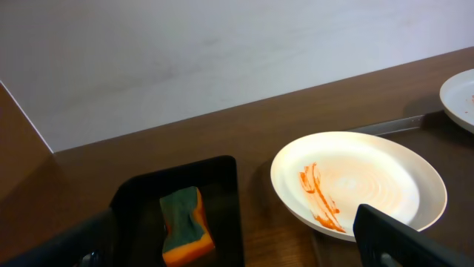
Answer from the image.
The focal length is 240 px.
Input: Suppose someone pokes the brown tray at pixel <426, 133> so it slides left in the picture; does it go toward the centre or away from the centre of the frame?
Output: toward the centre
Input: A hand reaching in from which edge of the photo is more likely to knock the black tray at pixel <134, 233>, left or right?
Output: left
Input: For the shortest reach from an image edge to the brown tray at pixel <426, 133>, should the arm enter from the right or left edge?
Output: right
